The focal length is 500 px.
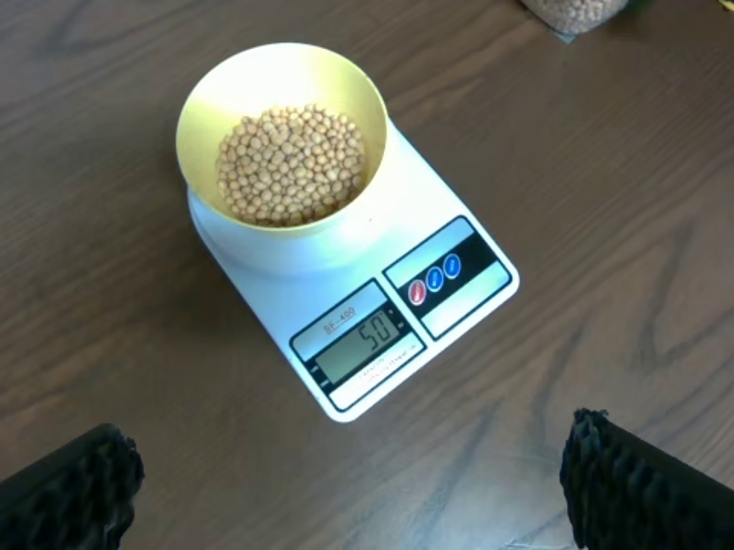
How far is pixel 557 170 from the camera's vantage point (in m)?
0.366

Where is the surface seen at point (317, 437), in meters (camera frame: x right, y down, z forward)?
(-0.031, 0.101, 0.307)

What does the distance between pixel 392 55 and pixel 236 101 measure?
0.492 ft

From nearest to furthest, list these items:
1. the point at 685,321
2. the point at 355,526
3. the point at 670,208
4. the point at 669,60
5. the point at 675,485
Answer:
the point at 675,485 < the point at 355,526 < the point at 685,321 < the point at 670,208 < the point at 669,60

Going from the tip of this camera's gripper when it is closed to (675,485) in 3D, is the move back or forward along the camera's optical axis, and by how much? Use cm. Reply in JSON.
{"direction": "back", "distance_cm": 2.6}

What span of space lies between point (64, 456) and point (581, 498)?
0.089 m

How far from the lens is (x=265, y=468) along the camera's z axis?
0.301m

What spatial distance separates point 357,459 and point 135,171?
0.256 m

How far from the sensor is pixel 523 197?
0.359 m

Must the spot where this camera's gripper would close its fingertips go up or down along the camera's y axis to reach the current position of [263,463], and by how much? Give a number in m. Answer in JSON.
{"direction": "down", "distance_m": 0.082}

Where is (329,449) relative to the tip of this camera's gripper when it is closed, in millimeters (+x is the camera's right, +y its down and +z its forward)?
(-19, 74, 210)

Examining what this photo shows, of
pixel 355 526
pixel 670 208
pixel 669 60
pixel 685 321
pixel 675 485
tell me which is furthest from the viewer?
pixel 669 60

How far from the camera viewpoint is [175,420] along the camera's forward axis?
30.7cm

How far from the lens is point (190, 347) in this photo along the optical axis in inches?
12.65

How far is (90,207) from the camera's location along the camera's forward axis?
34.9 centimetres

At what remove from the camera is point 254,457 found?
303mm

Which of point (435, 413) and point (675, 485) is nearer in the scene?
point (675, 485)

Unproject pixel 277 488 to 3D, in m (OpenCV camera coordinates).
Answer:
(-0.054, 0.129, 0.298)

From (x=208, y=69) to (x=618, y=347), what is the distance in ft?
1.187

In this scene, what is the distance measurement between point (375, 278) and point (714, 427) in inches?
9.12

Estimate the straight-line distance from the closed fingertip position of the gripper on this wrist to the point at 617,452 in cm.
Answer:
4.7

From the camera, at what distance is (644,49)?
1.315ft

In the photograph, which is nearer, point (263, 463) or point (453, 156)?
point (263, 463)

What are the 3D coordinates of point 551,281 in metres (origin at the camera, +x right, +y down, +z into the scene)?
(0.124, 0.005, 0.341)

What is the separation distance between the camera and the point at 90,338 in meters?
0.321

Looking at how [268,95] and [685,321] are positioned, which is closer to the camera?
[268,95]

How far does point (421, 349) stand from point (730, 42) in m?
0.359
